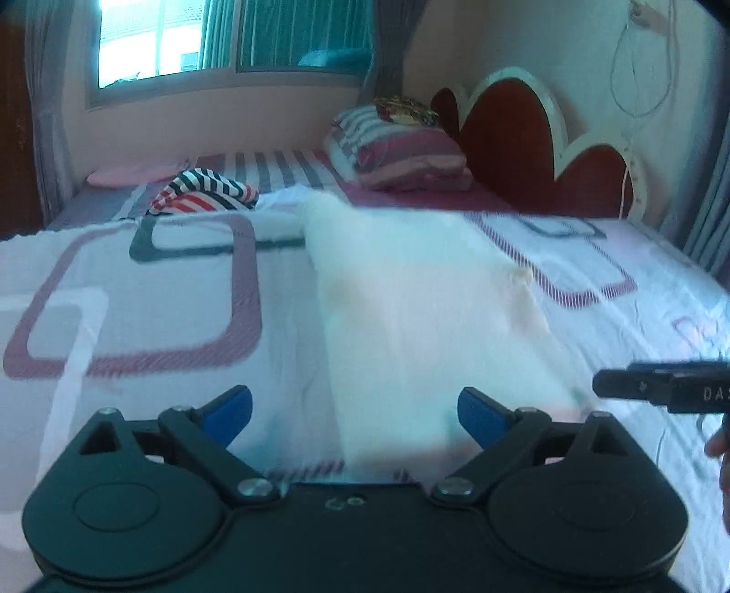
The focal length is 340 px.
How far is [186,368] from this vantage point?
202 millimetres

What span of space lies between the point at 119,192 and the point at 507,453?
1586 millimetres

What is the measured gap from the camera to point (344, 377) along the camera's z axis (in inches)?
8.38

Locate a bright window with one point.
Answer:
[151, 46]

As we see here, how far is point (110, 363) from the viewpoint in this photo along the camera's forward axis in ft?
0.623

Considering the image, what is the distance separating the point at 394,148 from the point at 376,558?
135.9 centimetres

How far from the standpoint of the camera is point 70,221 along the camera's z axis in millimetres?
915

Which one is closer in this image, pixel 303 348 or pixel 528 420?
pixel 528 420

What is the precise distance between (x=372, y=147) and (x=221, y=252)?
1116 mm

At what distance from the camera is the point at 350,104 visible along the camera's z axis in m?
1.642

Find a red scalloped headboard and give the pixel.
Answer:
(516, 137)

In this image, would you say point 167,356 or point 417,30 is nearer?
point 167,356

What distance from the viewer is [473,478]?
0.209 ft

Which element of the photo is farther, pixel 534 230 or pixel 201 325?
pixel 534 230

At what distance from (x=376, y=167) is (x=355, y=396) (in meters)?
1.211

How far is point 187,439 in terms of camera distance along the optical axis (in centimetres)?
7.7

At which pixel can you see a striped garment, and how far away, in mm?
(203, 196), 749 mm

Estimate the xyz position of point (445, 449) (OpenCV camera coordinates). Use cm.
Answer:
(5.0, 7.9, 17.5)

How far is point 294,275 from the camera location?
29.9 cm

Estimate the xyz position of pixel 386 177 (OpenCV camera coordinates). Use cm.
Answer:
(11.9, -51.5, 124.7)
